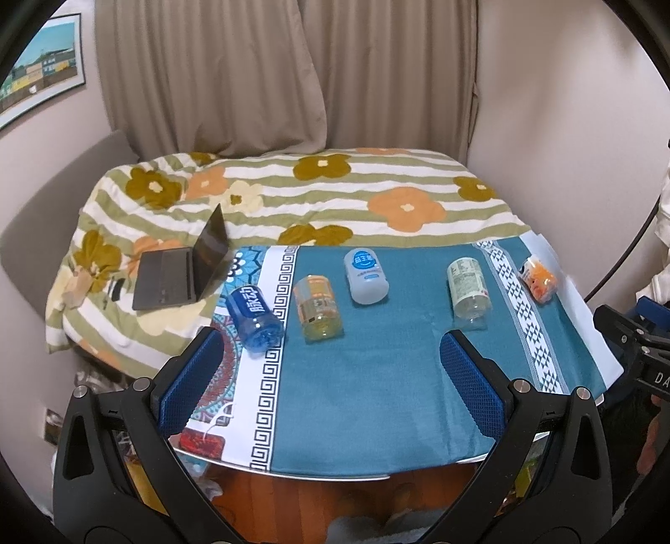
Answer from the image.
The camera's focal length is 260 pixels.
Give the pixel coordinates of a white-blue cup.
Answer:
(364,277)
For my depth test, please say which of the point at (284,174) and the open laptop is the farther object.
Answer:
the point at (284,174)
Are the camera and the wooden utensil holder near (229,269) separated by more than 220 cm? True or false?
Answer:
not visible
